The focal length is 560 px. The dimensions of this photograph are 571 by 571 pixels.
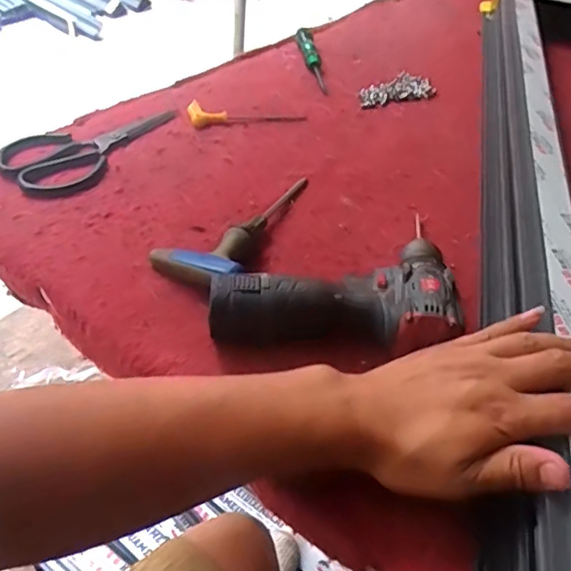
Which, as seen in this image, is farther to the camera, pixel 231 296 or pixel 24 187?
pixel 24 187

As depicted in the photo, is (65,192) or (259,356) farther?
(65,192)

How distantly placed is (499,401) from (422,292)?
0.116 metres

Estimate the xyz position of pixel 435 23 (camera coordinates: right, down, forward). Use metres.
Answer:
(0.274, -0.480, 1.031)

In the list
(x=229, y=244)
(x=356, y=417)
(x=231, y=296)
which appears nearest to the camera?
(x=356, y=417)

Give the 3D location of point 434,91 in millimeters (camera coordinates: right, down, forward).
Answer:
(223, -290, 844)

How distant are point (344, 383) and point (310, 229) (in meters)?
0.238

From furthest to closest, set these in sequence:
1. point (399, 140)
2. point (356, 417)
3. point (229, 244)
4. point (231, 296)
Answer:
point (399, 140) > point (229, 244) > point (231, 296) > point (356, 417)

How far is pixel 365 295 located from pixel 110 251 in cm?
24.0

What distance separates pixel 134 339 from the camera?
1.507 ft

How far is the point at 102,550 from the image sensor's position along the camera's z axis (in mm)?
1125

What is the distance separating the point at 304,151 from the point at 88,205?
27.0cm

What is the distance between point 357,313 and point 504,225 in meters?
0.218

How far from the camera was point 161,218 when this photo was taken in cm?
57.4

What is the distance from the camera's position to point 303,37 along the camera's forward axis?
2.918ft

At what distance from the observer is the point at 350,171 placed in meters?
0.685

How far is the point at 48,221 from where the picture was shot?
0.559 metres

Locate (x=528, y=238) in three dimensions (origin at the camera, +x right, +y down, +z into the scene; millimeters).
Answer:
(225, -43, 521)

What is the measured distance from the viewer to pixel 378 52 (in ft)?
3.001

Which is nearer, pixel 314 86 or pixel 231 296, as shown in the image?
pixel 231 296

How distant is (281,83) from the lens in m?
0.812

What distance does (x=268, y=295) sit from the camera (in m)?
0.443

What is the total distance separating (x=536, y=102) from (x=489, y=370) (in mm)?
472
